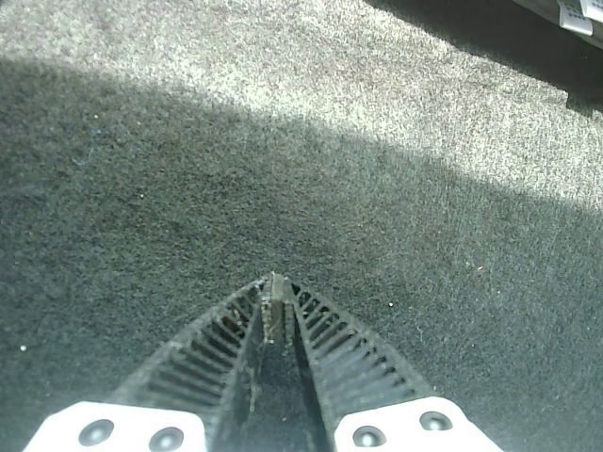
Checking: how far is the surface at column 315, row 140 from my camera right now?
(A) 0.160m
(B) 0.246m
(A) 0.160m

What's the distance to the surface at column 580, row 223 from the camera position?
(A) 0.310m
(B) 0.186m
(B) 0.186m

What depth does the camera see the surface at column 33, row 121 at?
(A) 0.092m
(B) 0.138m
(B) 0.138m

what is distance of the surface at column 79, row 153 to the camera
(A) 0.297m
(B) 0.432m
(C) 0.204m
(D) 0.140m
(D) 0.140m

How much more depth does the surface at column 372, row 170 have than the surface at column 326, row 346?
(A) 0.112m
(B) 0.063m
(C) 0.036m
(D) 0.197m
(B) 0.063m

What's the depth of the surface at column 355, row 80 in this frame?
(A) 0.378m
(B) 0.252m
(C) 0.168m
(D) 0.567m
(C) 0.168m

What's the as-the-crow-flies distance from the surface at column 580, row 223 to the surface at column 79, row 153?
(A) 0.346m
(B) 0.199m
(B) 0.199m

